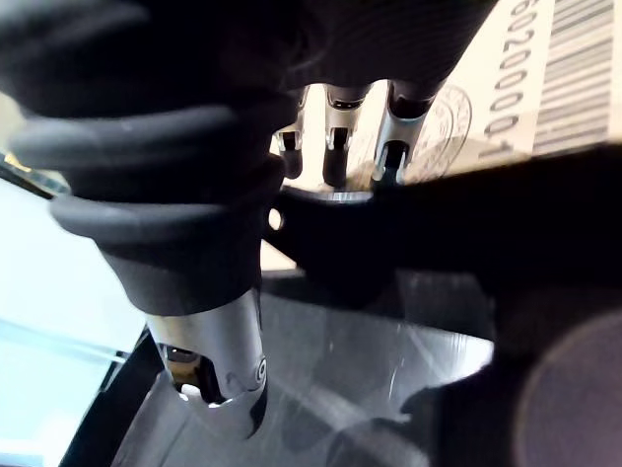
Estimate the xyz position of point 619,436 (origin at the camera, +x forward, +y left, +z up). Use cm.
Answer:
(6.5, -7.0, -4.6)

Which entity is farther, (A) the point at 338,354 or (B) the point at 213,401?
(A) the point at 338,354

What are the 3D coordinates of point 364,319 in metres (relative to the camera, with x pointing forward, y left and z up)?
(0.100, -0.018, -0.029)

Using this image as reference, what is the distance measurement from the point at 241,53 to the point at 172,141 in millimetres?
14

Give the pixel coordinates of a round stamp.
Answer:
[446,130]

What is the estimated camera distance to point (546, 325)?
0.068 metres

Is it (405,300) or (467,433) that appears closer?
(467,433)

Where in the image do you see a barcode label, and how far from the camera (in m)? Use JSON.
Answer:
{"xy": [576, 56], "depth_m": 0.096}

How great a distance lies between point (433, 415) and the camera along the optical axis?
7.6 cm

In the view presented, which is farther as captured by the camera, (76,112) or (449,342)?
(449,342)

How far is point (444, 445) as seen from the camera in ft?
0.236

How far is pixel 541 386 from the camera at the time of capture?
6.4 centimetres

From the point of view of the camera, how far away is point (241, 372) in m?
0.063

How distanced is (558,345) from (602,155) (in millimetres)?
48

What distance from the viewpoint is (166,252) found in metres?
0.045

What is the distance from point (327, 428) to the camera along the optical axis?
0.094 metres

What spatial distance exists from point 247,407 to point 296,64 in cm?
7.1

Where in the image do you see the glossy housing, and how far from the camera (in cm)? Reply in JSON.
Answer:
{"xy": [389, 333], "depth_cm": 9.3}

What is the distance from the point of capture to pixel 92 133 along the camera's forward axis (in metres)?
0.037
